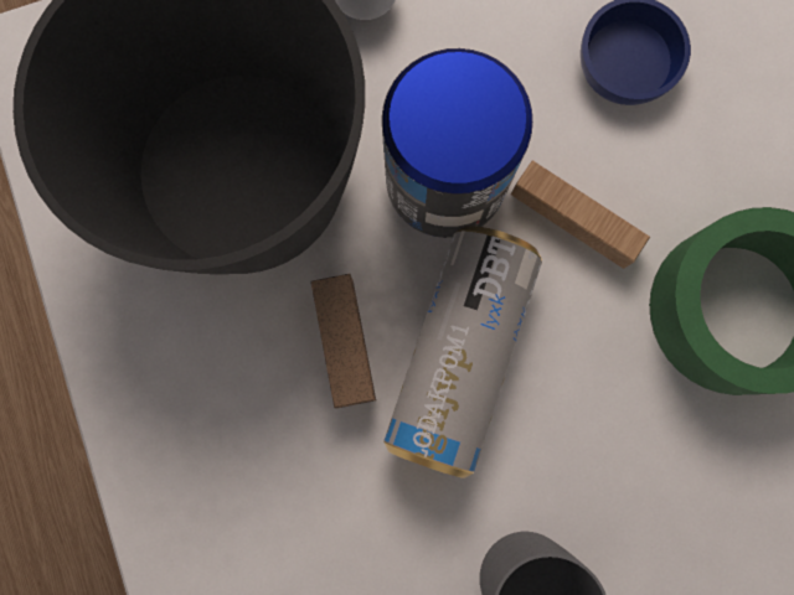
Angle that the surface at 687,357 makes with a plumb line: 0 degrees
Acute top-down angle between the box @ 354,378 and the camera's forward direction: 8 degrees
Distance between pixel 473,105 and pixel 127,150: 21.6 centimeters
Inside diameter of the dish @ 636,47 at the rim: 5.8 centimeters
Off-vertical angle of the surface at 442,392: 79 degrees
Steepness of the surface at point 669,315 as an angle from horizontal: 90 degrees
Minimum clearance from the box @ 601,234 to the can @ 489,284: 2.8 centimeters
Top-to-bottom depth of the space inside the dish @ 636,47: 1.8 centimeters
